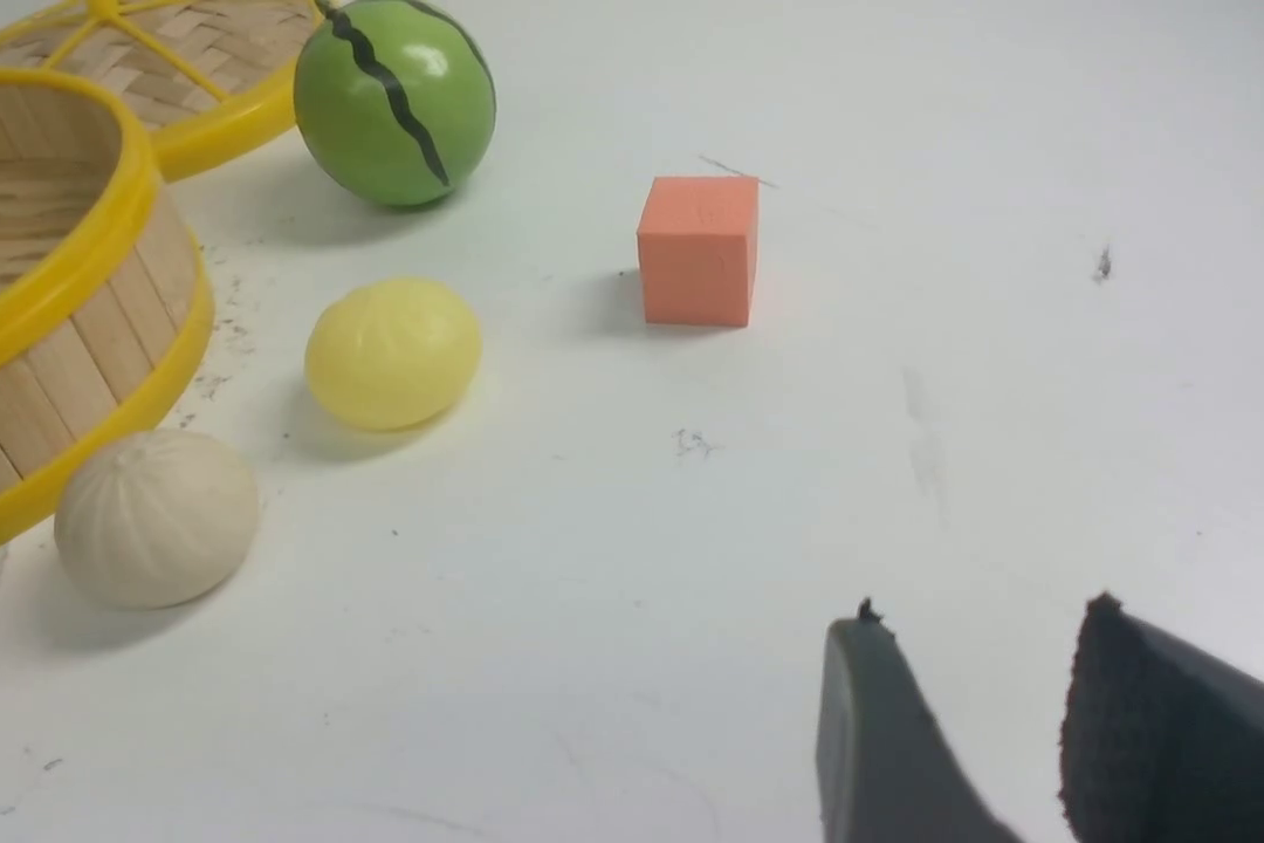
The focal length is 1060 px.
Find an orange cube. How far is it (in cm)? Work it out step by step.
Pixel: (698, 226)
Edge pixels: (698, 177), (698, 324)
Span in the image = 324 - 177 = 147 px
Actual span ~ 4.6 cm
Depth = focal length * actual span / span in the image = 1060 * 4.6 / 147 = 33.2 cm
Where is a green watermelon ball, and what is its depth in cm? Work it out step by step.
Pixel: (396, 95)
Edge pixels: (295, 103), (495, 103)
Span in the image = 495 - 295 = 200 px
Actual span ~ 7.1 cm
Depth = focal length * actual span / span in the image = 1060 * 7.1 / 200 = 37.6 cm
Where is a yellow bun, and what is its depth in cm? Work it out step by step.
Pixel: (396, 337)
Edge pixels: (307, 378), (478, 330)
Span in the image = sqrt((478 - 307)**2 + (378 - 330)**2) = 178 px
Actual span ~ 5.3 cm
Depth = focal length * actual span / span in the image = 1060 * 5.3 / 178 = 31.6 cm
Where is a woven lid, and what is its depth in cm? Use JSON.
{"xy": [193, 60], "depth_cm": 48.8}
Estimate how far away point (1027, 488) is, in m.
0.272
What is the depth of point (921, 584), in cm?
25.6
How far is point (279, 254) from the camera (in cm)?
41.4
